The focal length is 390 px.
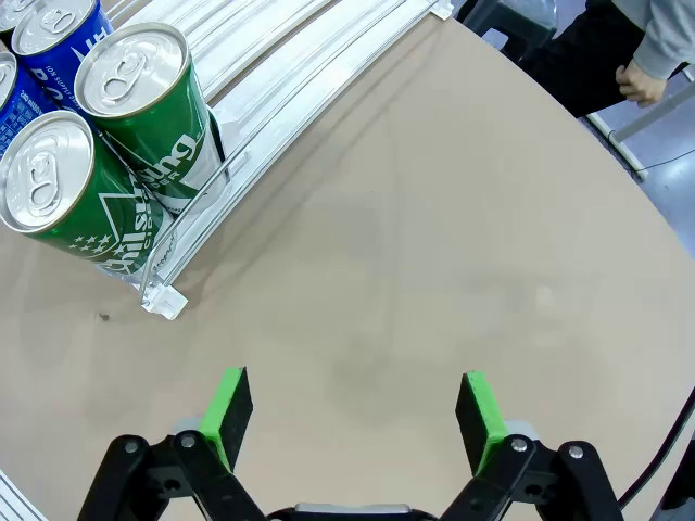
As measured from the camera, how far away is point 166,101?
133mm

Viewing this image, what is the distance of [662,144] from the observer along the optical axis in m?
1.517

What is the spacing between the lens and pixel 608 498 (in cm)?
6.7

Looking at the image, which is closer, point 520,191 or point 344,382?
point 344,382

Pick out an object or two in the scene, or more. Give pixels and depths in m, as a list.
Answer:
- green cans [130,107]: 0.126 m

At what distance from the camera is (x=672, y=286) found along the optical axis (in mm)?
322

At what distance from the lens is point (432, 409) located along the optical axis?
0.869ft

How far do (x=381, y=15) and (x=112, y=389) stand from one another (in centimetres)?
38.2

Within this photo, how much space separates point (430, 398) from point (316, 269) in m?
0.123

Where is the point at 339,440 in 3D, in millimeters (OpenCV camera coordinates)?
(-5, 118, 253)

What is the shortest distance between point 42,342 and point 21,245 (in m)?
0.081

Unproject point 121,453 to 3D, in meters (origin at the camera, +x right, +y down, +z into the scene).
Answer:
(-0.059, 0.048, 0.083)

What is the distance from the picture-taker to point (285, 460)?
0.806 ft

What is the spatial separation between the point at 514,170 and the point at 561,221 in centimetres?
6.2

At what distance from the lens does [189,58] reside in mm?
134

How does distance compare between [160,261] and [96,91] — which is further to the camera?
[160,261]

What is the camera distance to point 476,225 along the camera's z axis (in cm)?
29.0

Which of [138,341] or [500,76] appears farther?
[500,76]
